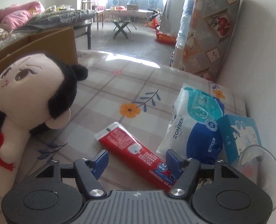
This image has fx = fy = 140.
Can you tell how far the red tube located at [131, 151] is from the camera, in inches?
6.3 inches.
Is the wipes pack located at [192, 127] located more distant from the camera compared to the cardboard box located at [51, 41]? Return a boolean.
False
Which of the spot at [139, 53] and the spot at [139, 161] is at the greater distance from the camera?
The spot at [139, 53].
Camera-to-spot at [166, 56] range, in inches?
60.4 inches.
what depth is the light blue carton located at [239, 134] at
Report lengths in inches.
5.8 inches.
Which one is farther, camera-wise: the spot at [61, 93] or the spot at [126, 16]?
The spot at [126, 16].
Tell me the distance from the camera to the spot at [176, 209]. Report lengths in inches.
1.7 inches.
